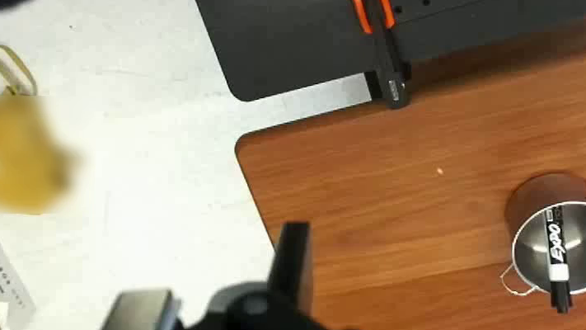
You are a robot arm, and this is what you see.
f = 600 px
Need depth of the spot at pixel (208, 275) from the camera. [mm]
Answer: Close to 1656 millimetres.
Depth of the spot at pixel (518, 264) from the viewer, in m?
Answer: Somewhere near 0.540 metres.
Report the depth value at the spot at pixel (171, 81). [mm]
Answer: I'd say 1437 millimetres.
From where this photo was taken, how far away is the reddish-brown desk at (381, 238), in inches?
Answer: About 24.4 inches.
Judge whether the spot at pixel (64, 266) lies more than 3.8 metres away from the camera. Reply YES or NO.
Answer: NO.
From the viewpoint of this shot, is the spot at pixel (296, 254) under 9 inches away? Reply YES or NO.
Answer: YES.
